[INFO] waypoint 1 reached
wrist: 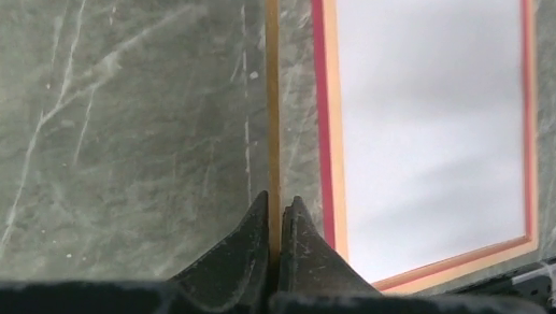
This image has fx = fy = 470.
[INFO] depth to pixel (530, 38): 594 millimeters.
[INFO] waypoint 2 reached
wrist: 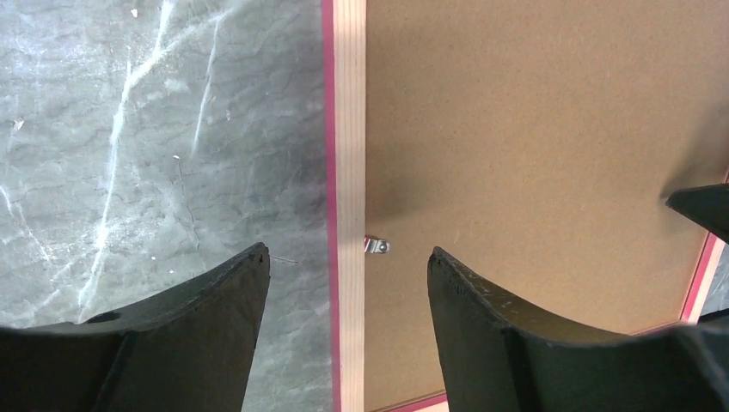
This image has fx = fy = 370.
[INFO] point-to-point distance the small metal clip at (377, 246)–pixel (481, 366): 133 millimeters.
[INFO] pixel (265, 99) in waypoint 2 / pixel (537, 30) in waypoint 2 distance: 151 millimeters.
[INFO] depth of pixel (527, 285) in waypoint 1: 625 millimeters.
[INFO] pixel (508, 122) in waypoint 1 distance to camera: 594 millimeters.
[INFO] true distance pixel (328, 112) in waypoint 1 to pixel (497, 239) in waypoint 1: 325 millimeters.
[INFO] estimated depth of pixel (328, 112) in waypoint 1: 440 millimeters.
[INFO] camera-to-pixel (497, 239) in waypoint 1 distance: 596 millimeters.
